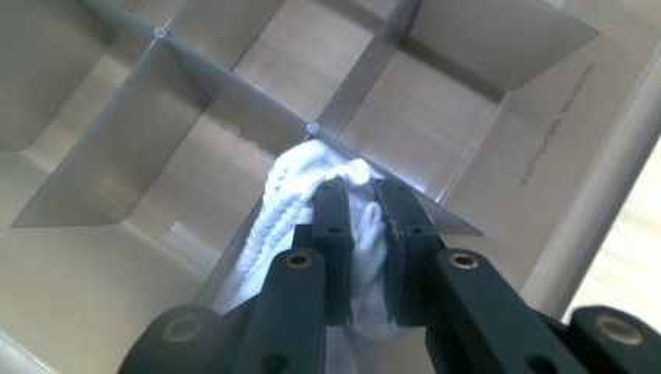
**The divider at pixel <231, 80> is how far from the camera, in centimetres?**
10.8

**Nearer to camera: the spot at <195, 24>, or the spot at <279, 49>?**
spot at <195, 24>

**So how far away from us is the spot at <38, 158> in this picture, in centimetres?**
15.4

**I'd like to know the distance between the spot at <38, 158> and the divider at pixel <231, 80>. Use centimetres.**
11.4

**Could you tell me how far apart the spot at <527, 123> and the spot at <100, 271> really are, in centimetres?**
14.9

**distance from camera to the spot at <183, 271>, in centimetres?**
14.3

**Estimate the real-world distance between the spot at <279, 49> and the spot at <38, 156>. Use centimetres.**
12.1

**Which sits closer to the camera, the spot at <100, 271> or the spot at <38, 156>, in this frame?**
spot at <100, 271>

